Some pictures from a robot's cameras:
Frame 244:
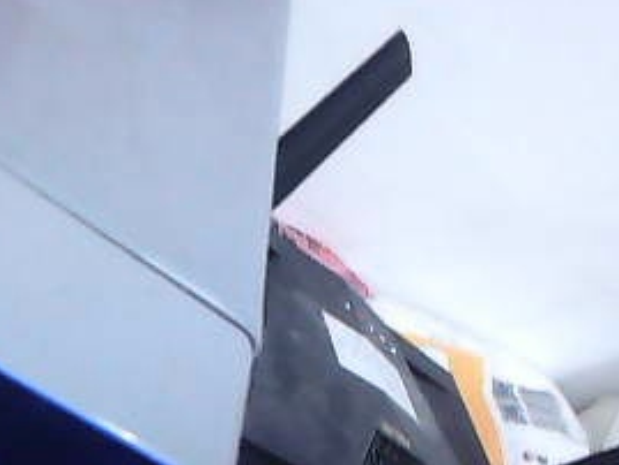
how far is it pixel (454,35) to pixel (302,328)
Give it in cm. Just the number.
19.3
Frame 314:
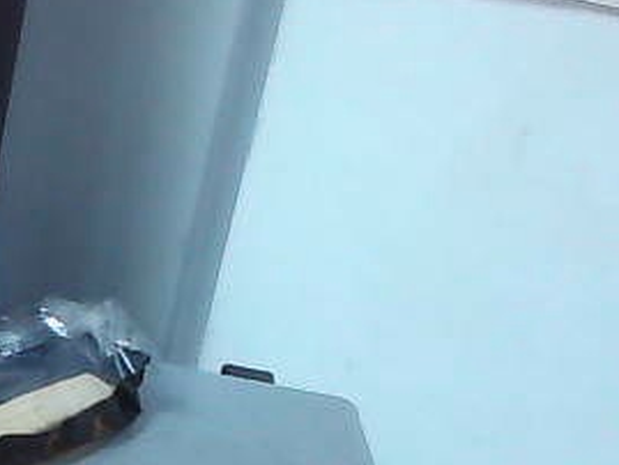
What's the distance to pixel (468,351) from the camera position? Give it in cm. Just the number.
44.6
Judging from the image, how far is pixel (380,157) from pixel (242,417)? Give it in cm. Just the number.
15.9
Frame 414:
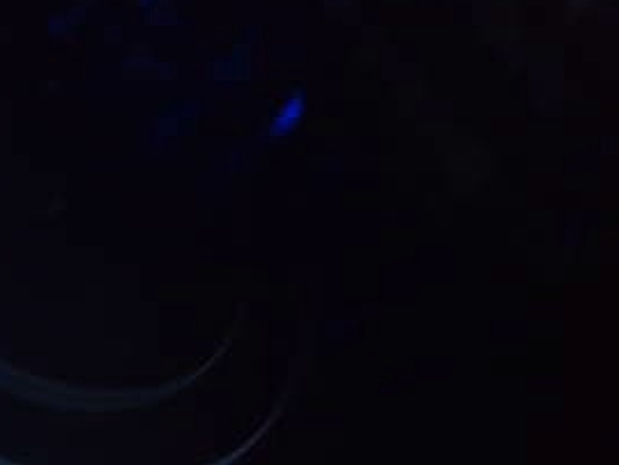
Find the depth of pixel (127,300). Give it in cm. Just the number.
24.0
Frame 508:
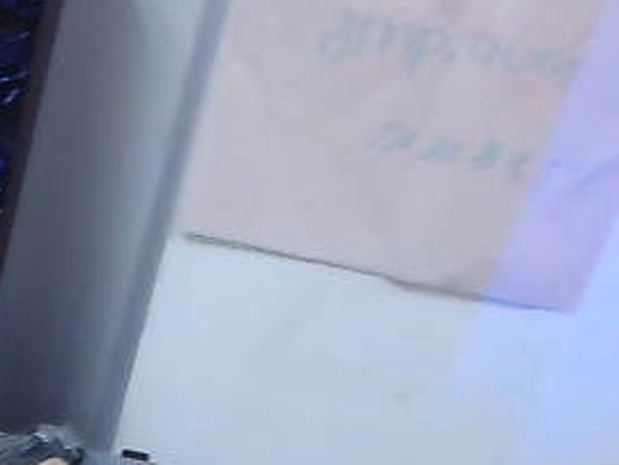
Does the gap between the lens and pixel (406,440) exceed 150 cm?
no
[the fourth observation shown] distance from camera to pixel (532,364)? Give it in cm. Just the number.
77.6
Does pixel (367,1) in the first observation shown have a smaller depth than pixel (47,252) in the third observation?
no
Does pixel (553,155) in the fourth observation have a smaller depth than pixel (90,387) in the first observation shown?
no
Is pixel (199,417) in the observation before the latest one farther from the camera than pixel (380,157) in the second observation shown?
no
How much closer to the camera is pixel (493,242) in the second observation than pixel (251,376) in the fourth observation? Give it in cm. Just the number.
31.3
